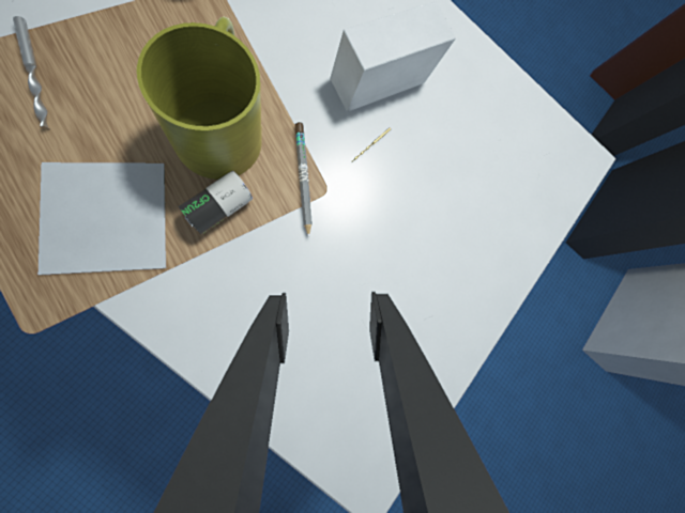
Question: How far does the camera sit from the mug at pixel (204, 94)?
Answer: About 14.1 in from the camera.

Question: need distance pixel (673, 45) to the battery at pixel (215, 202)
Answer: The distance is about 66.6 in.

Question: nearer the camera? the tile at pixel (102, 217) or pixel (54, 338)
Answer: The tile at pixel (102, 217) is nearer.

